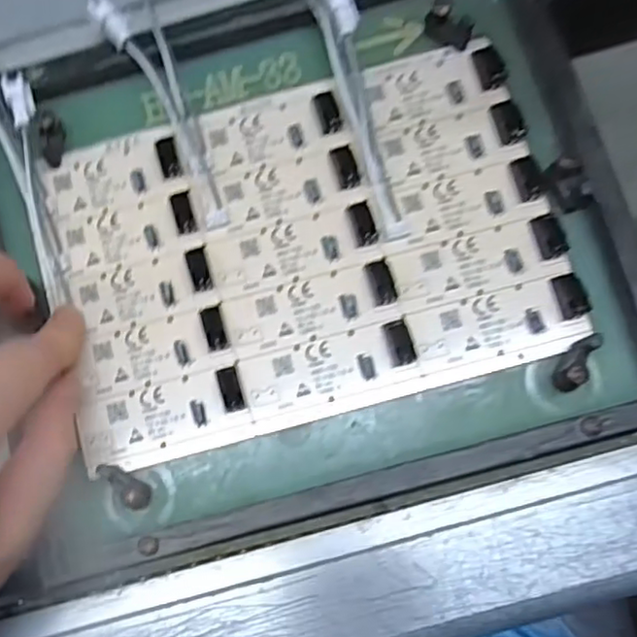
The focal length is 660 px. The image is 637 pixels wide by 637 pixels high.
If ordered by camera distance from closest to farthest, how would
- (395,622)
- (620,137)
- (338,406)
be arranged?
(395,622) < (338,406) < (620,137)

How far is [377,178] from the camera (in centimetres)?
26.5

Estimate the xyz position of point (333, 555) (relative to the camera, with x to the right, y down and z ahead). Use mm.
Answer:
(5, 84, 224)

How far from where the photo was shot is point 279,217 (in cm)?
26.4

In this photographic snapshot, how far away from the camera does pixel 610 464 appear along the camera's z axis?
242mm

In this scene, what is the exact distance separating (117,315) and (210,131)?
3.27 inches

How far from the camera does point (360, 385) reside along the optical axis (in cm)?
24.8

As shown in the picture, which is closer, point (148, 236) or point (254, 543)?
point (254, 543)

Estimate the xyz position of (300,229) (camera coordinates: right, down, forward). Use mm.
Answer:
(-8, -33, 263)

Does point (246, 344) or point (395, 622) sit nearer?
point (395, 622)

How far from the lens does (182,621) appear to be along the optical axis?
211 mm

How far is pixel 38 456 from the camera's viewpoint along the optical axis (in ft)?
0.655

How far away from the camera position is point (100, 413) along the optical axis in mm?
239

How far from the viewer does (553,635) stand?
1.394 ft

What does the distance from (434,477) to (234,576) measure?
0.256 feet

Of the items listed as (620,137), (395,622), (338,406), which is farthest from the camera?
(620,137)

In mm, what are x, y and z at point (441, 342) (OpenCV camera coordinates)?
(45, 10, 254)

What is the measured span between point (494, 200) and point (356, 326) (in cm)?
7.2

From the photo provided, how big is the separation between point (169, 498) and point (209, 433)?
2.8cm

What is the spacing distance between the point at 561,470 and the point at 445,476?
0.142 feet

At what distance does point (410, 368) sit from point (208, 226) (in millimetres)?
95

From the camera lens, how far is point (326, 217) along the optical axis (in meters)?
0.265

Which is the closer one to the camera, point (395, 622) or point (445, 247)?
point (395, 622)
